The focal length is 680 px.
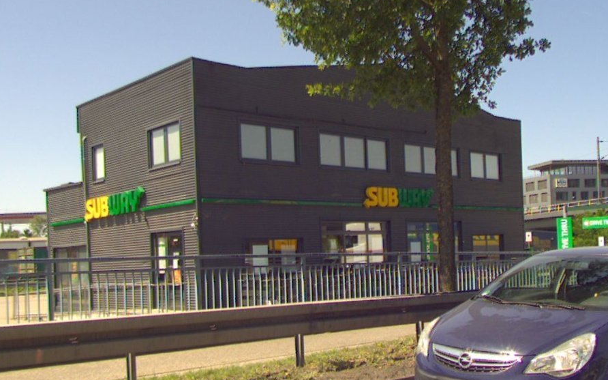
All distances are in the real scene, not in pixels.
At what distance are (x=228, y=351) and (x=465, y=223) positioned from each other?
67.2 ft

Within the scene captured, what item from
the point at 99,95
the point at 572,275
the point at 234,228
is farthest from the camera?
the point at 99,95

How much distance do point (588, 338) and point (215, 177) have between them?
1543cm

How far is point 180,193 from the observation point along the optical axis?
1966cm

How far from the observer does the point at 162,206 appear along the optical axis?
66.9 feet

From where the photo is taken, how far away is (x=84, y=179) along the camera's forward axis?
23997 mm

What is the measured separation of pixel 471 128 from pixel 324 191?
9.14 metres

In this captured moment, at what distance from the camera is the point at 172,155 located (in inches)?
796

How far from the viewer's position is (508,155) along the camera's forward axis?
3045 centimetres

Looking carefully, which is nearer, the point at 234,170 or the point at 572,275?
the point at 572,275

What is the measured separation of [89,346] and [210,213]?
46.1ft

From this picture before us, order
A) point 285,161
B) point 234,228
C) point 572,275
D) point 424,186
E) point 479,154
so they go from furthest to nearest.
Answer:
point 479,154, point 424,186, point 285,161, point 234,228, point 572,275

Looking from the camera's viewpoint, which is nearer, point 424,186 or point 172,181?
point 172,181

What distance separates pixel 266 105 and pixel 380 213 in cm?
602

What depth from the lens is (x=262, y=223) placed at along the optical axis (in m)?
20.5

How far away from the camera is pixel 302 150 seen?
21.9m

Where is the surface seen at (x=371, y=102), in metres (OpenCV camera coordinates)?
(0.99, -1.24, 10.22)

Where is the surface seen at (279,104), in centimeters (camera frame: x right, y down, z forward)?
(-81, -256, 2137)

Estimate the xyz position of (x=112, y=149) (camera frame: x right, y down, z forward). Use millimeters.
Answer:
(-6471, -1319, 22750)

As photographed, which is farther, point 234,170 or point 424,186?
point 424,186

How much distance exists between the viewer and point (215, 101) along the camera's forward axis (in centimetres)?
1966

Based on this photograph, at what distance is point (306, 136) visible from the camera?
2212cm

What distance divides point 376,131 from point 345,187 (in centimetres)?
265
